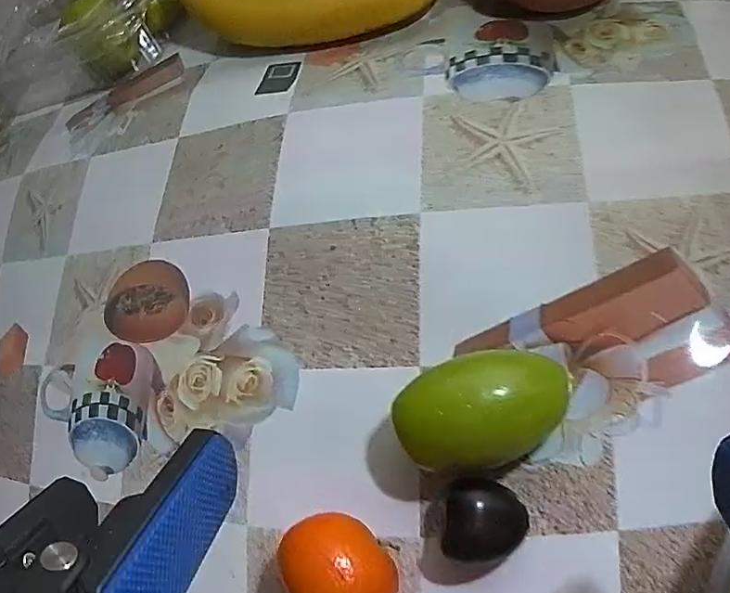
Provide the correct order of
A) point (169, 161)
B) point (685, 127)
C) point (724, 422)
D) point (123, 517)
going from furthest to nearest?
point (169, 161) → point (685, 127) → point (724, 422) → point (123, 517)

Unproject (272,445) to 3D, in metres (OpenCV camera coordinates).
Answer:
(-0.037, 0.057, 0.211)

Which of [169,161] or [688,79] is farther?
[169,161]

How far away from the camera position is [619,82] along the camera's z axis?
22.2 centimetres

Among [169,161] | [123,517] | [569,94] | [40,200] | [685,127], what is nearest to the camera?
[123,517]

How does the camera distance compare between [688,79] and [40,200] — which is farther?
[40,200]

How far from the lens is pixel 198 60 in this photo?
1.039 feet

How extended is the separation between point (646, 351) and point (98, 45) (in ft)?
1.138

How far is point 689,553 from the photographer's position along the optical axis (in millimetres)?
151

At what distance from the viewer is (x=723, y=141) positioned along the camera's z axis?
0.644 feet

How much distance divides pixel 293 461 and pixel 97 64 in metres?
0.282

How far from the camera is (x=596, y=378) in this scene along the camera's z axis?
0.601ft

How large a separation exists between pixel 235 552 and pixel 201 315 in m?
0.100

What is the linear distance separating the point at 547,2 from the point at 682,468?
214 millimetres

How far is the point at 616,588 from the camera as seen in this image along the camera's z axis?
0.510 ft

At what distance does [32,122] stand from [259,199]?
0.796ft

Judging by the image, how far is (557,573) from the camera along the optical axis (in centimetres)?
16.4

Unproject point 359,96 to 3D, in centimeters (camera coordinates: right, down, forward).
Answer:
(-0.5, -9.5, 25.9)

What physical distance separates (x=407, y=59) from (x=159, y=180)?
141 mm

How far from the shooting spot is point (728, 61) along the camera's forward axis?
0.210m

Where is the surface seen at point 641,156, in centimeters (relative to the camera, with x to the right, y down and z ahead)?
(11.1, -5.7, 20.6)

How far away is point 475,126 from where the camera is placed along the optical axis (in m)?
0.234

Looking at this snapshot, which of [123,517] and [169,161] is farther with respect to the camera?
[169,161]
